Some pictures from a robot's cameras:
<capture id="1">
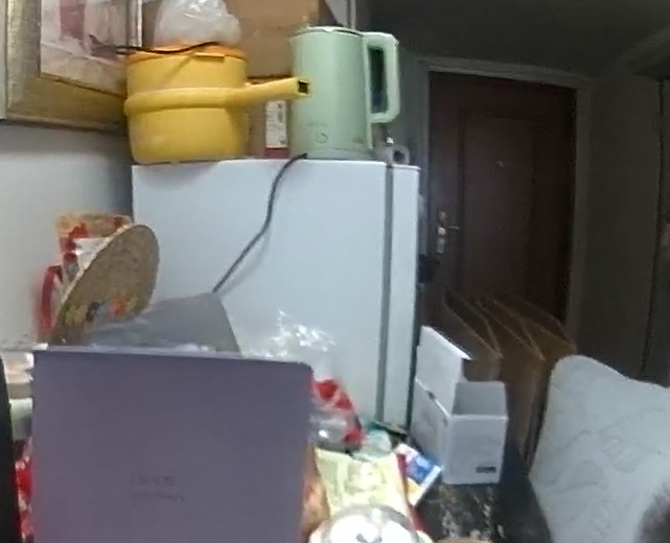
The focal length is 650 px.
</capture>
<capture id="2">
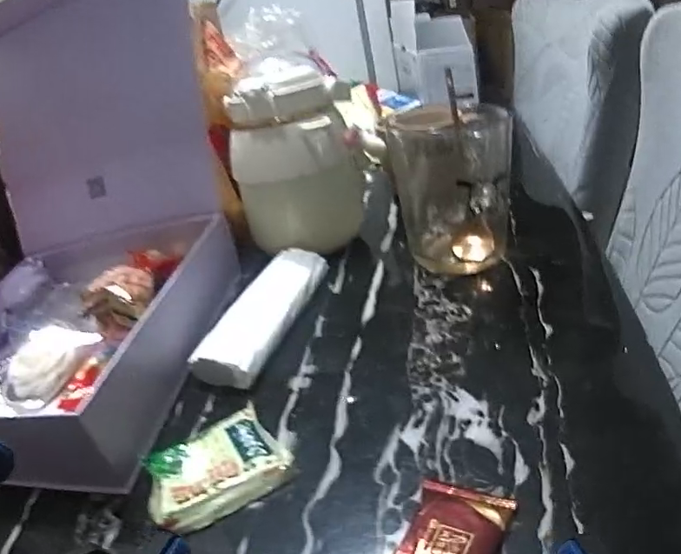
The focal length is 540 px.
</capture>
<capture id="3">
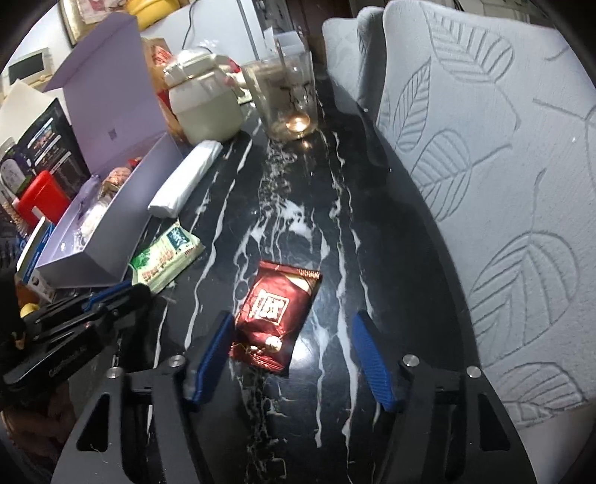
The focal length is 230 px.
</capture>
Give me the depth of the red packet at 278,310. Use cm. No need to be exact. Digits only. 13
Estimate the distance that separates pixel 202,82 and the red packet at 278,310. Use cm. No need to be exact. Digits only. 29
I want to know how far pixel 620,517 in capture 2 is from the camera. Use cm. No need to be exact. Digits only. 18
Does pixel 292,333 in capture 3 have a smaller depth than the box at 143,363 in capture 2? yes
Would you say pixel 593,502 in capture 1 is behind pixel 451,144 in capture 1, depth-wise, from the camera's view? no
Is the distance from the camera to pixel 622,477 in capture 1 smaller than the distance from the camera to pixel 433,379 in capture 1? yes
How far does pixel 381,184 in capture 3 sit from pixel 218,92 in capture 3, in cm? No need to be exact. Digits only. 24
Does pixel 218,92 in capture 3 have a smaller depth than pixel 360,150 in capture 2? yes
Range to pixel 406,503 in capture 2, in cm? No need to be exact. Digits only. 22
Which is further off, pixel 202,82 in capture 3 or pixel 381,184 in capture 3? pixel 202,82 in capture 3
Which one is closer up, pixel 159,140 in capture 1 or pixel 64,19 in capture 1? pixel 64,19 in capture 1
